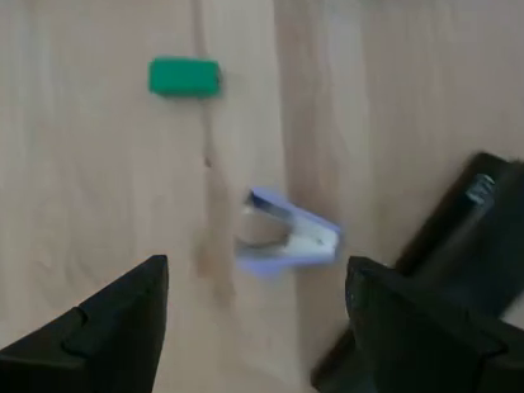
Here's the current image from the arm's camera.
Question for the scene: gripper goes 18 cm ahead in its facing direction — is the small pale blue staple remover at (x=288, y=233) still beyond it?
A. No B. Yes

A

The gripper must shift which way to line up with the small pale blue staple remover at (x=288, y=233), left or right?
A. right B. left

A

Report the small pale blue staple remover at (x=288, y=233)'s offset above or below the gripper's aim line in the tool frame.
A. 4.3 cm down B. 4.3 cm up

A

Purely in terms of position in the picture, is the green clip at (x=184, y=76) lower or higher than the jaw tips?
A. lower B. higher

B

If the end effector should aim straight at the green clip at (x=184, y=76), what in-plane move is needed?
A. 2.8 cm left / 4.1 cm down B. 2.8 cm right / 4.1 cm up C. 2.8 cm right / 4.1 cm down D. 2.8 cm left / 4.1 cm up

D

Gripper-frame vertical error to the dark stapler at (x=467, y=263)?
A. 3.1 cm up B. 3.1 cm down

B

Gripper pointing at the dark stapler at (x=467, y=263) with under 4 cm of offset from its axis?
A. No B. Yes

A

